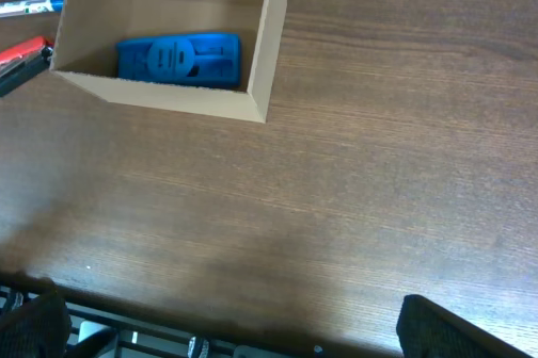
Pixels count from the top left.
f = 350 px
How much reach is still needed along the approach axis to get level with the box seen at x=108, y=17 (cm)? 34.6 centimeters
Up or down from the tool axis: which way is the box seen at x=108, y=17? up
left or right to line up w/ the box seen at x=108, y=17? left
